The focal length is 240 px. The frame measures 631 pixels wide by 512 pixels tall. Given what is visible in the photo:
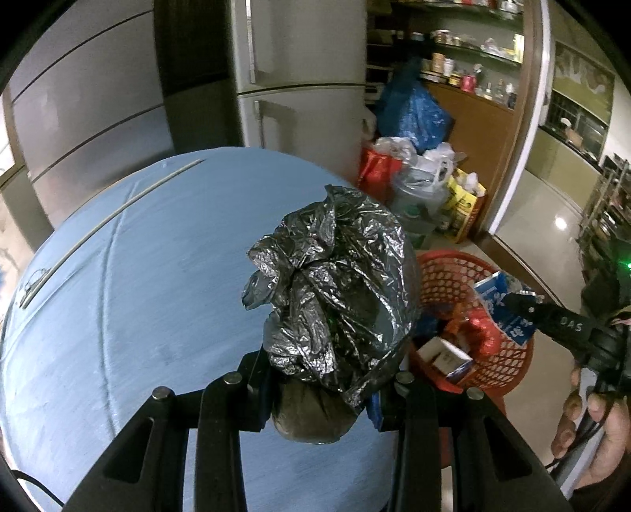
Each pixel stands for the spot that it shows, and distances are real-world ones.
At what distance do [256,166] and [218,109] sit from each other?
103.7cm

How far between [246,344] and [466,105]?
1369 millimetres

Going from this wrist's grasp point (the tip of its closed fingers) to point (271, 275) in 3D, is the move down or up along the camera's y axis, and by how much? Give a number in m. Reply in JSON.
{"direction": "up", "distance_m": 0.033}

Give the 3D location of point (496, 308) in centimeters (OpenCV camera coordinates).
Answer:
(18.6, 4.0, 19.4)

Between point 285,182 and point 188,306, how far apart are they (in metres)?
0.26

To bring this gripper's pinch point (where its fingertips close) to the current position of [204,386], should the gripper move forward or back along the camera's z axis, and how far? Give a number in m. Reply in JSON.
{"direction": "forward", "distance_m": 0.046}

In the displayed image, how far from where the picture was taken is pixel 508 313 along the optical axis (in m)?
0.18

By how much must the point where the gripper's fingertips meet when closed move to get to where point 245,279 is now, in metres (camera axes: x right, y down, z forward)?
(-0.074, -0.024, 0.125)

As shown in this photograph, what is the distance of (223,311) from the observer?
0.746ft

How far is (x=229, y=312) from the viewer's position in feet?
0.74

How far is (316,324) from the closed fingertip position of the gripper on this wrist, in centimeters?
6.0

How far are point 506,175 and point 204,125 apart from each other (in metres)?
1.67

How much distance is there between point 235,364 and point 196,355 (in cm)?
4.1

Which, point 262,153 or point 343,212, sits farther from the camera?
point 262,153

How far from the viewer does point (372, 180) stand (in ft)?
3.44

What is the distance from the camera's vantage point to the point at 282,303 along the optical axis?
0.266ft

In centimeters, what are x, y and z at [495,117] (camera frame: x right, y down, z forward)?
(85.4, -71.9, 72.6)

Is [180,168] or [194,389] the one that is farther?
[180,168]

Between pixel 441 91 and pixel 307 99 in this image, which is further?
pixel 441 91

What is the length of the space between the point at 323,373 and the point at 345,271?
3.3 cm

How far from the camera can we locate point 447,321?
317 mm

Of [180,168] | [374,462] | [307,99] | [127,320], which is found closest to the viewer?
[374,462]

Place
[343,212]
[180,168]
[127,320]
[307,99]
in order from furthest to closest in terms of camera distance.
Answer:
[307,99], [180,168], [127,320], [343,212]

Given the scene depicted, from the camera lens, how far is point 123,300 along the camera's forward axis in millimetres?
233

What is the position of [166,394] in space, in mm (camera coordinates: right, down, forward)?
(-48, 41, 61)

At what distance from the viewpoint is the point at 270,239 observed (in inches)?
3.53

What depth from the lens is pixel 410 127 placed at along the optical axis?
1.04 metres
